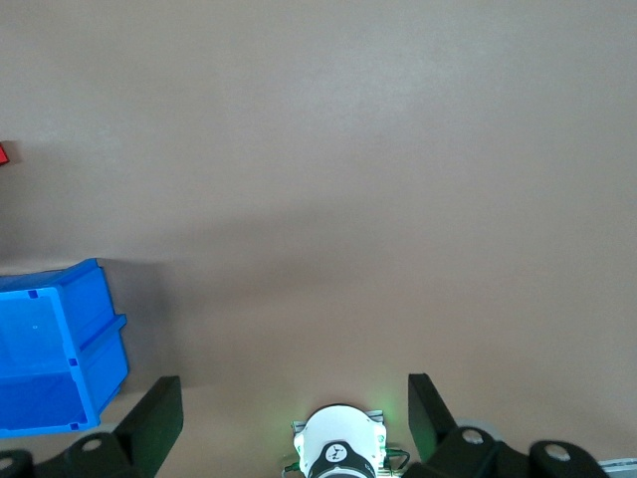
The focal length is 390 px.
(1) how far away is point (250,56) from the camera in this shot
[A] 61.2 centimeters
[B] 133.6 centimeters
Solution: [A] 61.2 centimeters
(2) What's the front-to-back distance from point (64,306) to point (619,319), relative to the camera?
[A] 22.9 centimeters
[B] 57.5 centimeters
[C] 36.3 centimeters
[D] 14.4 centimeters
Solution: [D] 14.4 centimeters
(3) How far is point (268,387) from me, looking through this camera?
[A] 17.7 centimeters
[B] 37.0 centimeters
[C] 77.1 centimeters
Solution: [C] 77.1 centimeters
(4) How far is point (182,182) away from point (261,183)?
[A] 26.1 centimeters
[B] 49.6 centimeters
[C] 13.7 centimeters
Solution: [C] 13.7 centimeters
(5) What distance is point (287,35) from the camera at?
[A] 129.8 centimeters
[B] 60.3 centimeters
[C] 28.0 centimeters
[D] 279.7 centimeters
Solution: [B] 60.3 centimeters
(6) At what distance from the camera does point (182,182) appear?
[A] 66.7 centimeters
[B] 232.6 centimeters
[C] 124.5 centimeters
[D] 434.5 centimeters
Solution: [A] 66.7 centimeters
